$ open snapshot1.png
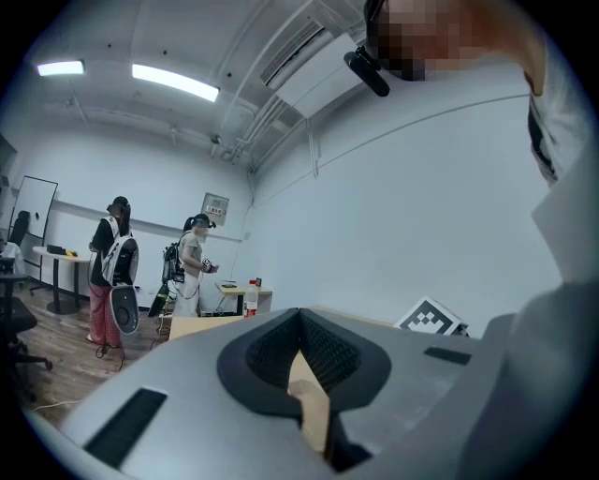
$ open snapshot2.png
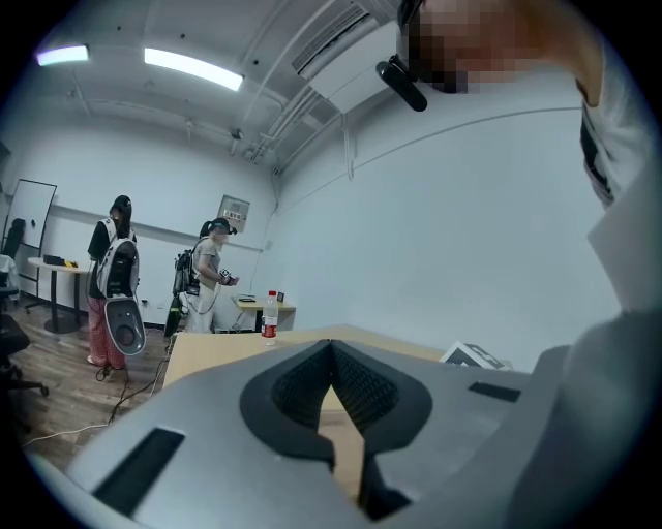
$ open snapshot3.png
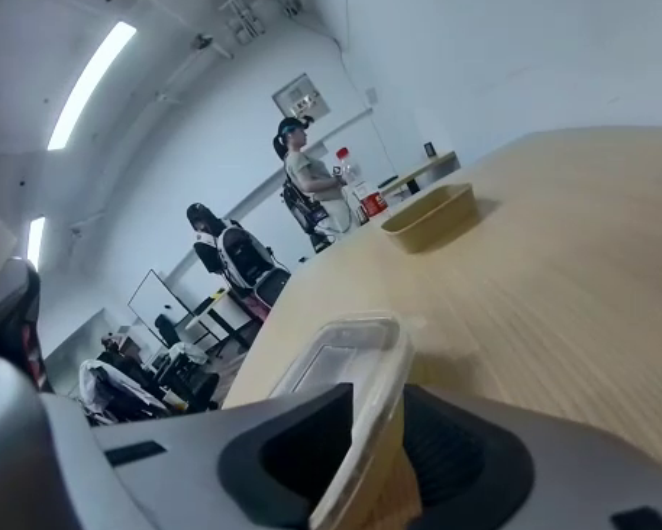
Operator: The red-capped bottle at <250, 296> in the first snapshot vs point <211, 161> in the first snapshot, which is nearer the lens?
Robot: The red-capped bottle at <250, 296> in the first snapshot.
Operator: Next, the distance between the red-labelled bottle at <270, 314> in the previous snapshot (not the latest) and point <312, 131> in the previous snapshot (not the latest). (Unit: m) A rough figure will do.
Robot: 2.6 meters.
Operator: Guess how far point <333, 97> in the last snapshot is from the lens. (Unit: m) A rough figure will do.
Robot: 2.2 meters.
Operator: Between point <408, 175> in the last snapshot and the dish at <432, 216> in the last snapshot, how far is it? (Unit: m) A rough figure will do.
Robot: 1.3 meters.
